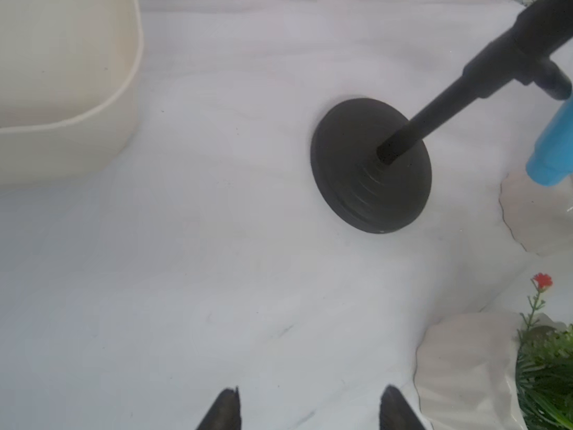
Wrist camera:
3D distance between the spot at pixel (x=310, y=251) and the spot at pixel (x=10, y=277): 176 millimetres
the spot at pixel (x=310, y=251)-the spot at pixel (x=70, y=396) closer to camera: The spot at pixel (x=70, y=396)
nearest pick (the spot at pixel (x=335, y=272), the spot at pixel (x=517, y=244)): The spot at pixel (x=335, y=272)
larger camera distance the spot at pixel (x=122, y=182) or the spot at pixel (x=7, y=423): The spot at pixel (x=122, y=182)
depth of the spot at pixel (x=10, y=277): 202 millimetres
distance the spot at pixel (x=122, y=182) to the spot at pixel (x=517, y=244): 350 millimetres
